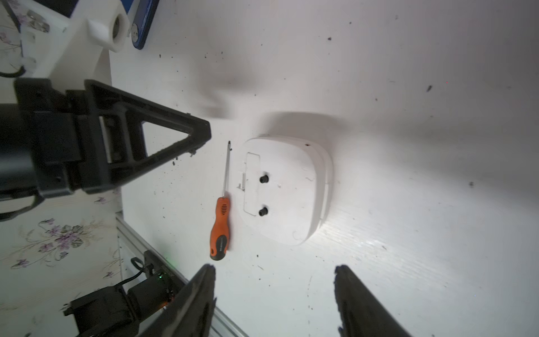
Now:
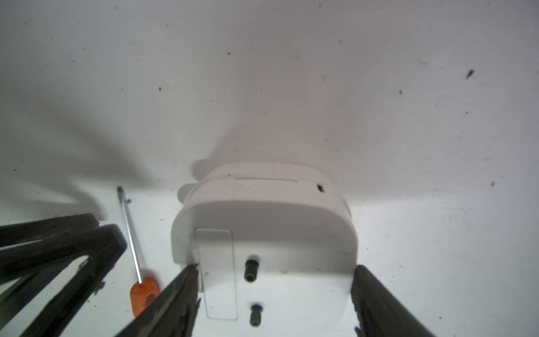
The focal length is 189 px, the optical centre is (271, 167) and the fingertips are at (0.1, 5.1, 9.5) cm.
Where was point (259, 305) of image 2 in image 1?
[266, 207]
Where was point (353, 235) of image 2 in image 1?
[314, 169]
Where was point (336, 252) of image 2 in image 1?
[305, 178]
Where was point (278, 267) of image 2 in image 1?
[277, 182]
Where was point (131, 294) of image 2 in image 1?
[217, 200]
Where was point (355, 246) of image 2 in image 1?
[315, 176]
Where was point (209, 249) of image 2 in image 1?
[250, 165]
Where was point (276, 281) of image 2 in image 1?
[275, 192]
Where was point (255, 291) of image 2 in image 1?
[265, 196]
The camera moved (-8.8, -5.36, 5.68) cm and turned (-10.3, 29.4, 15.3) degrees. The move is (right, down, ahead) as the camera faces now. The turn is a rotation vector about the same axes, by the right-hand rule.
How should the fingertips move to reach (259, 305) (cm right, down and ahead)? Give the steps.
Match in image 1: (266, 207)
Lens distortion: small
Corrected for the turn = (266, 207) rotated by (10.3, -29.4, -15.3) degrees = (169, 189)
Disparity in y = 189 − 305 = -116 px
Pixels from centre = 189 − 167 = 22 px
Depth = (focal length × move down − pixels from centre × move ahead) ÷ disparity = (189 × (-5.36) − 22 × 5.68) ÷ (-116) = (-1013.04 − 124.96) ÷ (-116) = -1138 ÷ (-116) = 9.8 cm
Right of the camera ≈ -0.6 cm
Down from the camera ≈ 6.7 cm
Offset = (right, down, depth) − fingertips = (-0.6, 6.7, 9.8) − (0.1, 5.1, 9.5) = (-0.7, 1.6, 0.3) cm
Between the fingers? maybe
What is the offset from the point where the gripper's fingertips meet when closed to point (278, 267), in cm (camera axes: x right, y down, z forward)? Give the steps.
Match in image 1: (277, 182)
Lens distortion: small
Corrected for the turn = (277, 182) rotated by (10.3, -29.4, -15.3) degrees = (173, 159)
Disparity in y = 159 − 267 = -108 px
Pixels from centre = 159 − 167 = -8 px
Depth = (focal length × move down − pixels from centre × move ahead) ÷ disparity = (189 × (-5.36) − (-8) × 5.68) ÷ (-108) = (-1013.04 − (-45.44)) ÷ (-108) = -967.6 ÷ (-108) = 9.0 cm
Right of the camera ≈ 0.4 cm
Down from the camera ≈ 4.4 cm
Offset = (right, down, depth) − fingertips = (0.4, 4.4, 9.0) − (0.1, 5.1, 9.5) = (0.3, -0.7, -0.5) cm
Between the fingers? yes
